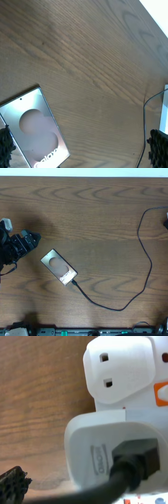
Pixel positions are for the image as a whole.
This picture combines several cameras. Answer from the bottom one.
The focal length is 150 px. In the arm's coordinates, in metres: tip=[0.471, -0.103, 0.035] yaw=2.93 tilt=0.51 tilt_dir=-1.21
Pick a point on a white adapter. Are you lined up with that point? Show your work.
White adapter: pixel (97, 437)
Spot straight below the gripper: (94, 474)
Gap right in the image ≈ 0.006 m
Gap up in the image ≈ 0.026 m
Image right, in the arm's axes = (cos(yaw), sin(yaw)) = (cos(2.93), sin(2.93)) = (-0.978, 0.210)
Image up, in the arm's axes = (-sin(yaw), cos(yaw)) = (-0.210, -0.978)
Move = gap right × image right + gap up × image up = 0.006 × (-0.978, 0.210) + 0.026 × (-0.210, -0.978) = (-0.011, -0.024) m
New position = tip + move = (0.471, -0.103) + (-0.011, -0.024) = (0.460, -0.127) m
Distance to move = √((-0.011)² + (-0.024)²) = 0.026 m
Lined up (within 0.02 m)? 0.026 ≥ 0.02, so no
